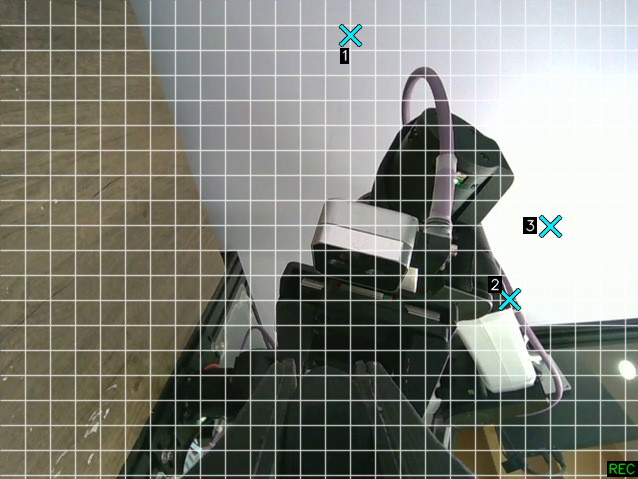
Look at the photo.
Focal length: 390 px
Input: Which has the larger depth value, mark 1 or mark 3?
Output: Mark 3 is further.
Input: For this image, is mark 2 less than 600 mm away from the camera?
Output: yes
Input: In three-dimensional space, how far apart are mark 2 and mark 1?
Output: It's about 455 mm.
